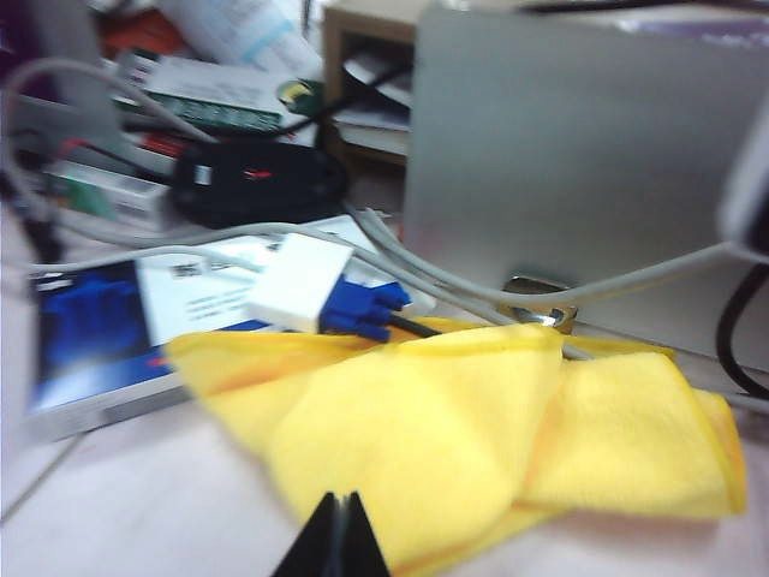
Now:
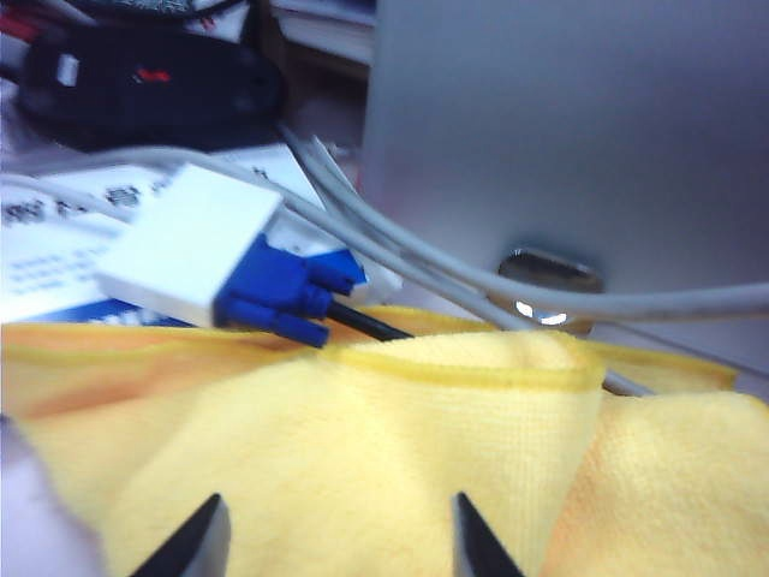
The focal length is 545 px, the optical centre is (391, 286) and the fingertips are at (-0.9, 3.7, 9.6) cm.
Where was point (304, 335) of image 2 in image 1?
[375, 335]
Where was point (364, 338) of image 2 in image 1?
[413, 336]
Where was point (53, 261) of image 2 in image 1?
[211, 299]
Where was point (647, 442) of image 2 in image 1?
[593, 384]
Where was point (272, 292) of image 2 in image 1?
[352, 309]
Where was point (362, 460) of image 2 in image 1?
[417, 405]
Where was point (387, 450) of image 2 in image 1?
[432, 399]
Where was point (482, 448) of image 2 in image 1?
[489, 391]
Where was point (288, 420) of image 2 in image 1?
[370, 385]
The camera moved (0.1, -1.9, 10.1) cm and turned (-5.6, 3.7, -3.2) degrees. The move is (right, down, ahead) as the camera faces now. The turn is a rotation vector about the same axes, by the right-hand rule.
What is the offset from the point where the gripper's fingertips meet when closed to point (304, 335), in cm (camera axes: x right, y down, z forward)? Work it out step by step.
Match in image 1: (375, 335)
Lens distortion: small
Corrected for the turn = (375, 335) rotated by (5.6, -3.7, 3.2) degrees = (339, 280)
Disparity in y = 280 − 335 = -55 px
Pixels from centre = 280 − 286 = -6 px
Depth = (focal length × move down − pixels from centre × move ahead) ÷ disparity = (545 × (-1.9) − (-6) × 10.1) ÷ (-55) = (-1035.5 − (-60.6)) ÷ (-55) = -974.9 ÷ (-55) = 17.7 cm
Right of the camera = (x − centre x) × depth ÷ focal length = (304 − 391) × 17.7 ÷ 545 = -2.8 cm
Down from the camera = (y − centre y) × depth ÷ focal length = (335 − 286) × 17.7 ÷ 545 = 1.6 cm
Offset = (right, down, depth) − fingertips = (-2.8, 1.6, 17.7) − (-0.9, 3.7, 9.6) = (-1.9, -2.1, 8.1) cm
Between the fingers? no
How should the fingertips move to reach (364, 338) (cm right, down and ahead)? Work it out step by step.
Match in image 1: (413, 336)
Lens distortion: small
Corrected for the turn = (413, 336) rotated by (5.6, -3.7, 3.2) degrees = (376, 283)
Disparity in y = 283 − 338 = -55 px
Pixels from centre = 283 − 286 = -3 px
Depth = (focal length × move down − pixels from centre × move ahead) ÷ disparity = (545 × (-1.9) − (-3) × 10.1) ÷ (-55) = (-1035.5 − (-30.3)) ÷ (-55) = -1005.2 ÷ (-55) = 18.3 cm
Right of the camera = (x − centre x) × depth ÷ focal length = (364 − 391) × 18.3 ÷ 545 = -0.9 cm
Down from the camera = (y − centre y) × depth ÷ focal length = (338 − 286) × 18.3 ÷ 545 = 1.7 cm
Offset = (right, down, depth) − fingertips = (-0.9, 1.7, 18.3) − (-0.9, 3.7, 9.6) = (0.0, -2.0, 8.7) cm
Between the fingers? no
